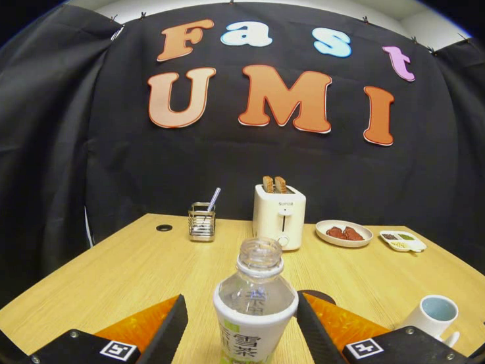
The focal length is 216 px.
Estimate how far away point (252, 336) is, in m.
0.124
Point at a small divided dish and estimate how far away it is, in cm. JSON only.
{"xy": [403, 241], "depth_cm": 58.1}
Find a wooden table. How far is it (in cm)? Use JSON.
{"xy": [132, 273], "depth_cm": 40.4}
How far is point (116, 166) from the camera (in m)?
0.813
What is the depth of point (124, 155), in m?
0.802
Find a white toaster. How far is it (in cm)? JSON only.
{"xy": [280, 217], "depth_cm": 52.3}
